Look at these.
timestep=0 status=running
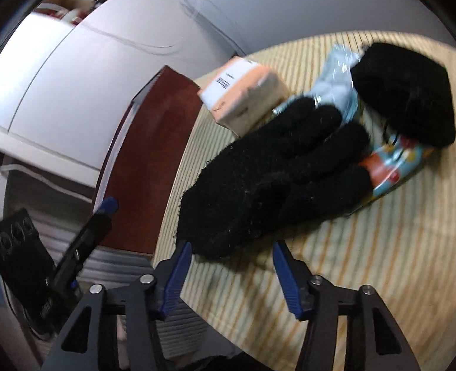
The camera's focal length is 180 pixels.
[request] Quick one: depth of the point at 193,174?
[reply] Around 25.3 cm.
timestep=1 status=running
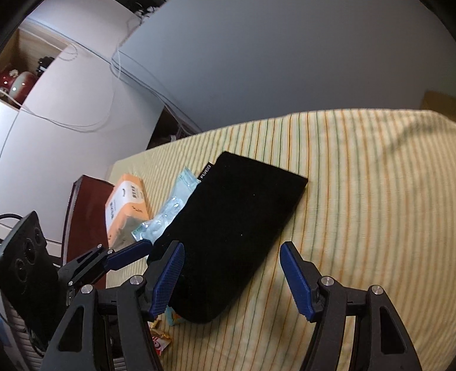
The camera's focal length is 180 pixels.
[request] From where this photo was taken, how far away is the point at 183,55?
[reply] Around 44.2 cm.
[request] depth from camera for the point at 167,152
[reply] Around 28.9 cm.
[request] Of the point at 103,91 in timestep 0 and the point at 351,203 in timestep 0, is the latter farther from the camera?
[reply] No.
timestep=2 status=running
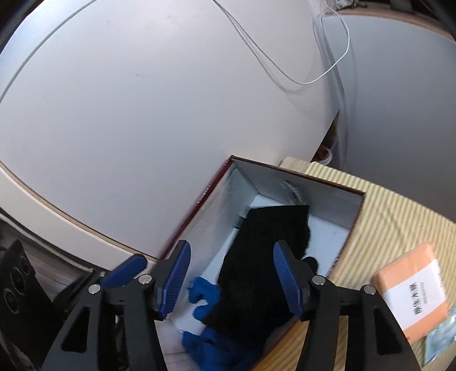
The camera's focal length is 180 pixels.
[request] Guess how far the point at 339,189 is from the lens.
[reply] Around 14.8 cm.
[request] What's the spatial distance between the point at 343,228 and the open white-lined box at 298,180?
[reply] Around 10.2 cm.
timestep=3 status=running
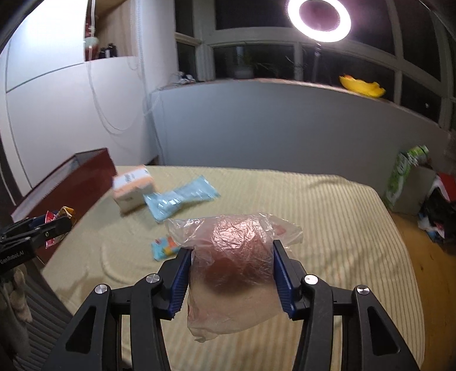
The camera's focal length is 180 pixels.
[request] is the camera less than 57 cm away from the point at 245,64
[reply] No.
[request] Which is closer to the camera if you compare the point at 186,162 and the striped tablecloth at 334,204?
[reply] The striped tablecloth at 334,204.
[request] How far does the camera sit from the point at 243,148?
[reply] Around 74.6 cm.
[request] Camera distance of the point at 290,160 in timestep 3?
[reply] Around 71.4 cm.
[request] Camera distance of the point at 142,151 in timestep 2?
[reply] Around 18.3 cm.
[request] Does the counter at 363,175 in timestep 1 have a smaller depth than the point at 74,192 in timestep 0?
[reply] Yes.
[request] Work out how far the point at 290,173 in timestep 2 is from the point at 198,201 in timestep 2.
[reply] Around 12.3 cm.
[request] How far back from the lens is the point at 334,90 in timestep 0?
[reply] Around 12.9 cm.
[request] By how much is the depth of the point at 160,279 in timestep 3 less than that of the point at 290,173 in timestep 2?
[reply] 11.8 cm.
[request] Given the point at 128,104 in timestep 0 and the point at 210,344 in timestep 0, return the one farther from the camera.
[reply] The point at 210,344 in timestep 0.
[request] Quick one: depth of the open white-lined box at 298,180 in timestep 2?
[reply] Around 18.8 cm.
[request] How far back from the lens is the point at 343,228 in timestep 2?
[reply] Around 20.5 cm.
